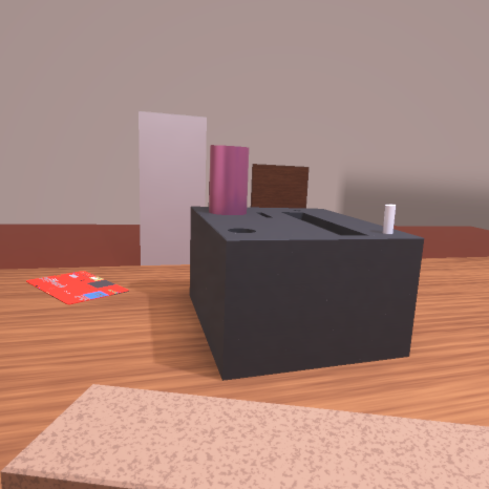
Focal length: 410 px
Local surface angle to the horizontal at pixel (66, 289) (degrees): 0
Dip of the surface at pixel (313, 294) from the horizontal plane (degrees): 90
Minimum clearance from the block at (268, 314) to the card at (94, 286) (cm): 5.5
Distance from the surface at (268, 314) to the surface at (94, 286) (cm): 21.5
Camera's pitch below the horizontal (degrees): 12
